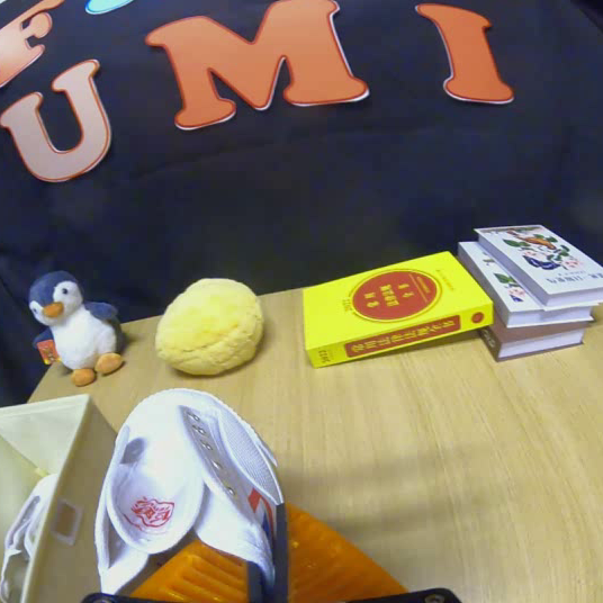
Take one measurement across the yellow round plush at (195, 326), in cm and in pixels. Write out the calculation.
Real span ~ 14.9 cm
Opposite edges: (158, 326), (262, 326)
Span in pixels = 262 - 158 = 104 px
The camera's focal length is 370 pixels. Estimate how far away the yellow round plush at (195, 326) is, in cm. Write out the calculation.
Distance from the camera = focal length * real span / span in pixels = 370 * 14.9 / 104 = 53.0 cm
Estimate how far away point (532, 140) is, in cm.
44.0
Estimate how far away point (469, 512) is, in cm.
29.2
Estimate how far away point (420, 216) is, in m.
0.613
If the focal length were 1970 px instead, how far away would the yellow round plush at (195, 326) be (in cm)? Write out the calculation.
Distance from the camera = focal length * real span / span in pixels = 1970 * 14.9 / 104 = 282.2 cm
